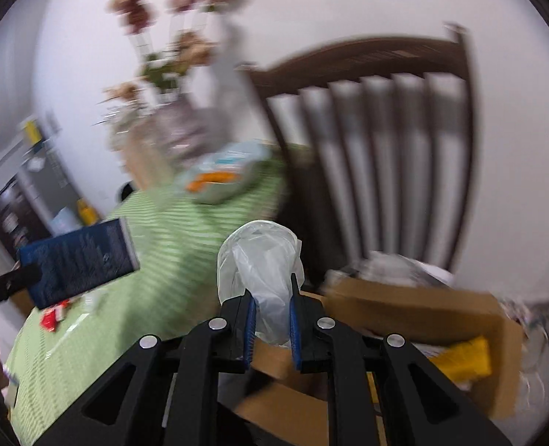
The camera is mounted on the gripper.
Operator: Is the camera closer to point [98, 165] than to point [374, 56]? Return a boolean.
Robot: False
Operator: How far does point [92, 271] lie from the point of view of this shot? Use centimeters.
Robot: About 16.2cm
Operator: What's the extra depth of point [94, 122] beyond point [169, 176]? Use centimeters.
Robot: About 39.8cm
